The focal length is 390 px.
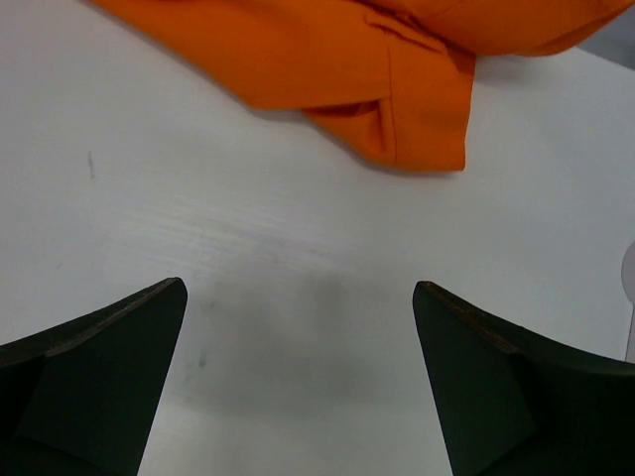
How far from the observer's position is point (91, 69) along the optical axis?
0.748 feet

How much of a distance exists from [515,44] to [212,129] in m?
0.18

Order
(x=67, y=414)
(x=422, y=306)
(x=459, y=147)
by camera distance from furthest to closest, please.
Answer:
(x=459, y=147)
(x=422, y=306)
(x=67, y=414)

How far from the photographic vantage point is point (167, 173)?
23.0cm

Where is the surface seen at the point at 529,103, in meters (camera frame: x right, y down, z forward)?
(0.155, -0.101, 0.276)

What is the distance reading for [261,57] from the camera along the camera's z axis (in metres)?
0.23

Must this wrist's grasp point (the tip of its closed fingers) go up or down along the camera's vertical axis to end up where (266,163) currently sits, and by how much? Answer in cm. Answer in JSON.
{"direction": "up", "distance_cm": 6.7}

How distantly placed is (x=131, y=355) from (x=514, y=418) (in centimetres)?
9.6

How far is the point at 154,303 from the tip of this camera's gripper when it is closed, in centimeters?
5.2

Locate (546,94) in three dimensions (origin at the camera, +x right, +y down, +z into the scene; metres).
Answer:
(0.169, -0.109, 0.279)

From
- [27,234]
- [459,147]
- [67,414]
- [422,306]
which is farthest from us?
[459,147]

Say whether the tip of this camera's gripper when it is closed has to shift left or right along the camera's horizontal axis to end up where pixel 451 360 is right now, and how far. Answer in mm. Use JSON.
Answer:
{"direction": "right", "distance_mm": 45}

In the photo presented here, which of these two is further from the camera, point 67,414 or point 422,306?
point 422,306

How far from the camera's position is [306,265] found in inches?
9.39

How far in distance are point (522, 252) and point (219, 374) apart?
8.39 inches

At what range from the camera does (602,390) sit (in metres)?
0.05

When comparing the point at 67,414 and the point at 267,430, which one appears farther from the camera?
the point at 267,430

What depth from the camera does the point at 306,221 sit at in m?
0.24

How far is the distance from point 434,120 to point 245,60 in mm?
119

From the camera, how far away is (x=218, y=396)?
0.732 ft

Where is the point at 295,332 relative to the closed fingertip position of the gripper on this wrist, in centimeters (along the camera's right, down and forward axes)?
(-0.6, 3.6, 8.4)

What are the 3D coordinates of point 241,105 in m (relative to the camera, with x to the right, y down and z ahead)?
(-0.045, -0.086, 0.241)

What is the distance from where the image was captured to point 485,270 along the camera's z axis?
0.26 metres

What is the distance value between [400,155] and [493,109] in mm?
92

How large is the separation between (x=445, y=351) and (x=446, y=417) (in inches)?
0.79

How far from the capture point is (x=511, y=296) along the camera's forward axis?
260mm

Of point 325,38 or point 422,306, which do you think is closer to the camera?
point 422,306
